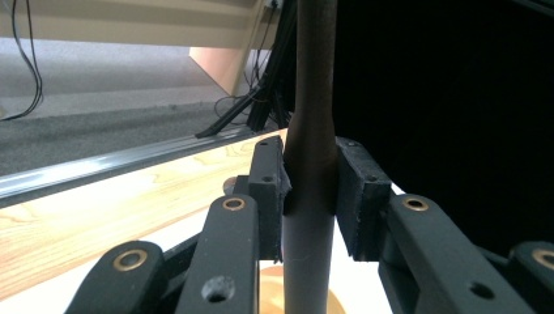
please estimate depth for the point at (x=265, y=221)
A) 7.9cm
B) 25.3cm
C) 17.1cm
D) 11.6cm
A
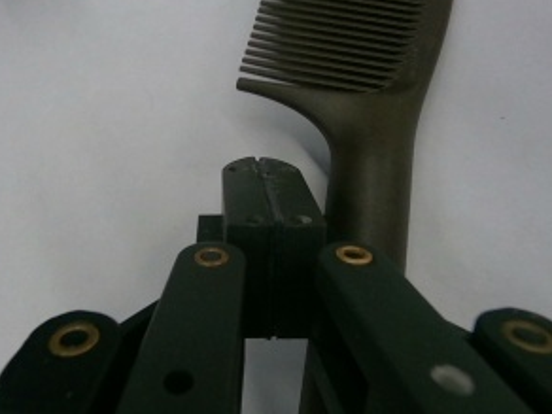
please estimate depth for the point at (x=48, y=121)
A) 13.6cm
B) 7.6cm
A
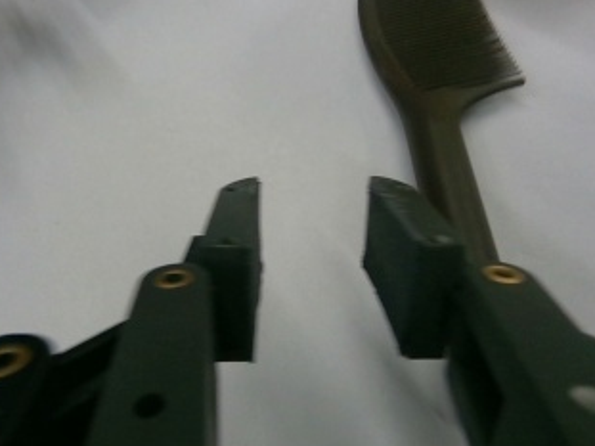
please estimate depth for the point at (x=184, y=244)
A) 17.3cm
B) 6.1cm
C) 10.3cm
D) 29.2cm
A
